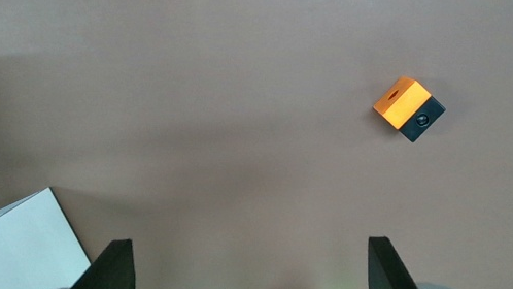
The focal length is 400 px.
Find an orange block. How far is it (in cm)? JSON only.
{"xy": [406, 96], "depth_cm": 58.9}
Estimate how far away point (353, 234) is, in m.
0.70
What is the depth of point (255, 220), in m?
0.70
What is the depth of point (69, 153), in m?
0.70
